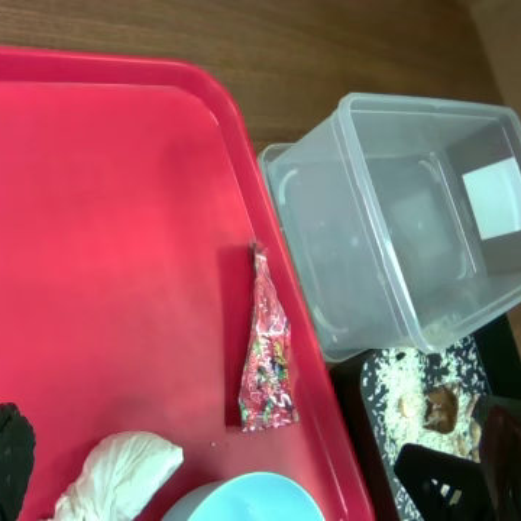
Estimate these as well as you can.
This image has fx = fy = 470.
Give the two-axis move, ignoring depth, that centers the gripper on the bowl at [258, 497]. [inches] Answer: 0.1 inches to the right, then 7.5 inches down.
From fingertips to the red tray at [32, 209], what's the distance? [inches] Answer: 8.8 inches.
Depth to the bowl, please. [inches] Answer: 11.6 inches.
